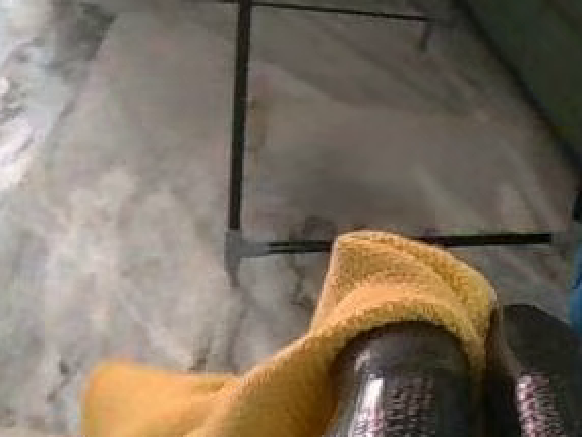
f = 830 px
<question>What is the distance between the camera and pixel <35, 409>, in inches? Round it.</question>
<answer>34 in</answer>
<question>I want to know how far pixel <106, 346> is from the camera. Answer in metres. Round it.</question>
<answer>0.94 m</answer>
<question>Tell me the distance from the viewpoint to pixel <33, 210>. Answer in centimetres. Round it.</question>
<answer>107 cm</answer>
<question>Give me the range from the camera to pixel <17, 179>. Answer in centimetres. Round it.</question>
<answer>111 cm</answer>
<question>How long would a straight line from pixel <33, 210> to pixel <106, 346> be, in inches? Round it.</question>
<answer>9 in</answer>
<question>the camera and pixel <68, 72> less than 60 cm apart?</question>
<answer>no</answer>
